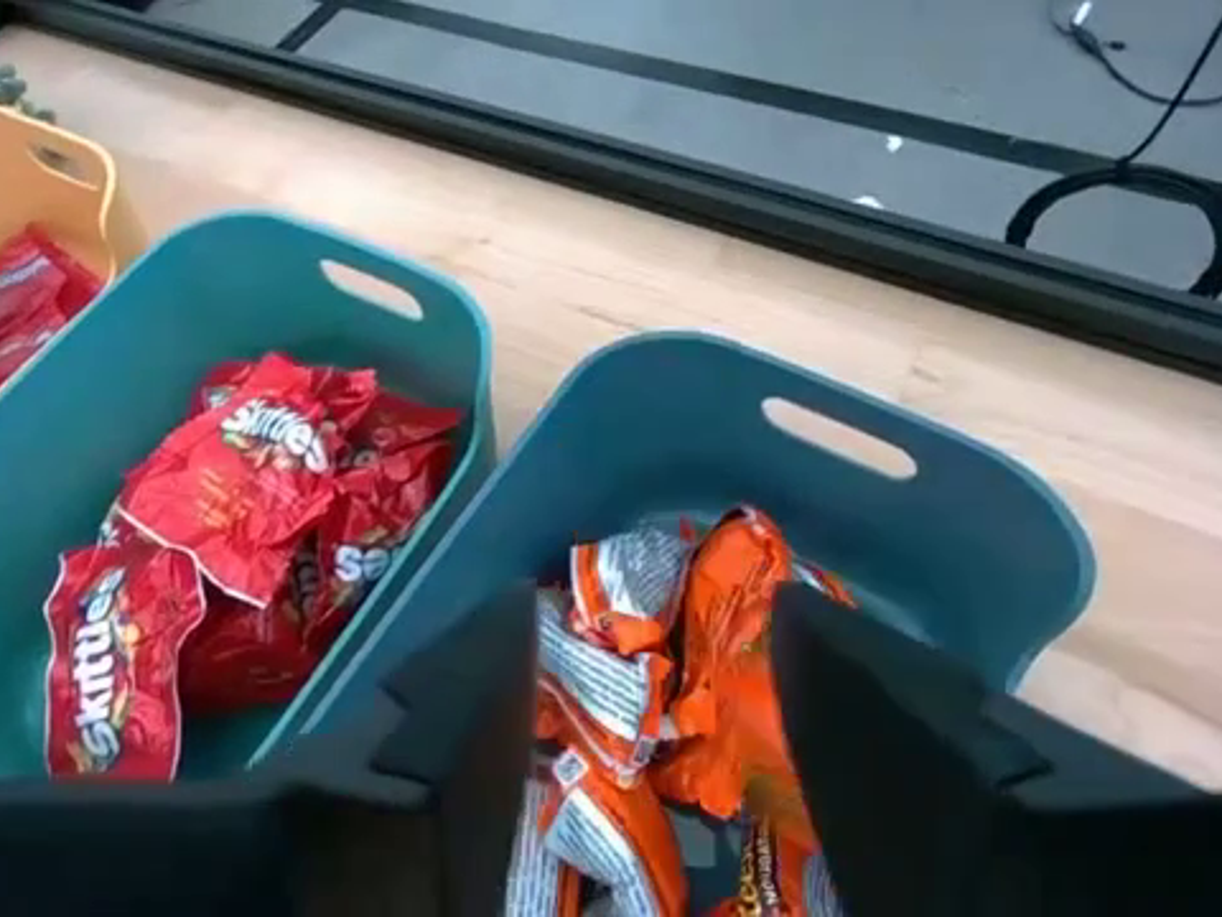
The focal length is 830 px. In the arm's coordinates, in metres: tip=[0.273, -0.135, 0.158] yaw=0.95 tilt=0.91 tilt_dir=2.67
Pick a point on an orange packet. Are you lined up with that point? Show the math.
Orange packet: pixel (604, 818)
Spot straight below the gripper: (711, 780)
Gap right in the picture: about -0.027 m
Gap up in the picture: about -0.010 m
Picture right, in the arm's axes = (cos(yaw), sin(yaw)) = (cos(0.95), sin(0.95)) = (0.582, 0.813)
Picture up, in the arm's axes = (-sin(yaw), cos(yaw)) = (-0.813, 0.582)
Move = gap right * picture right + gap up * picture up = -0.027 * (0.582, 0.813) + (-0.010) * (-0.813, 0.582) = (-0.008, -0.028) m
New position = tip + move = (0.273, -0.135) + (-0.008, -0.028) = (0.265, -0.163) m
Length of the move = sqrt((-0.008)^2 + (-0.028)^2) = 0.029 m
Lined up (within 0.02 m)? 0.029 >= 0.02, so no
